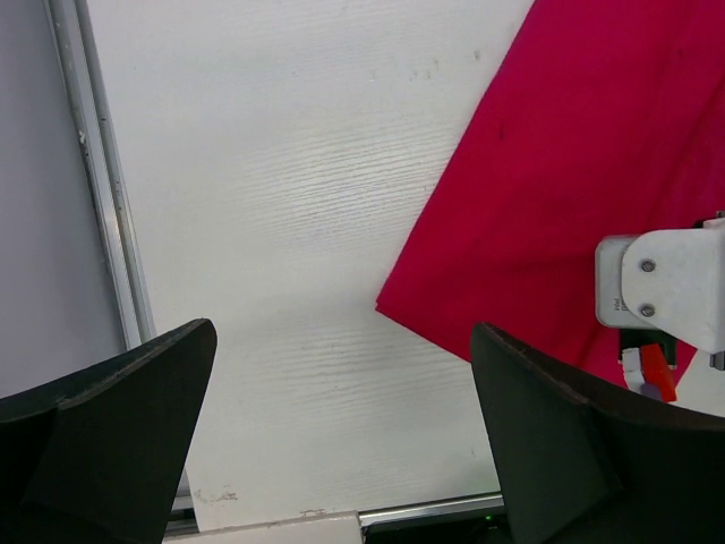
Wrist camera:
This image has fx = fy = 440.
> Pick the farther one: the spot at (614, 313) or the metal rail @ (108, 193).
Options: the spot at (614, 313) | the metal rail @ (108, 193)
the metal rail @ (108, 193)
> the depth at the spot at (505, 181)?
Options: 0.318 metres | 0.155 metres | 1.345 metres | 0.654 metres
0.318 metres
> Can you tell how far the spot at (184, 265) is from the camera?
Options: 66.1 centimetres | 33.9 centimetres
33.9 centimetres
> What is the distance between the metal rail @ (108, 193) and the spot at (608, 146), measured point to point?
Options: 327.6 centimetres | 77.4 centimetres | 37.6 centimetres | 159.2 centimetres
37.6 centimetres
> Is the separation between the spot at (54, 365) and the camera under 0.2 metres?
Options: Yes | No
No
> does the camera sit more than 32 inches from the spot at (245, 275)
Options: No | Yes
No
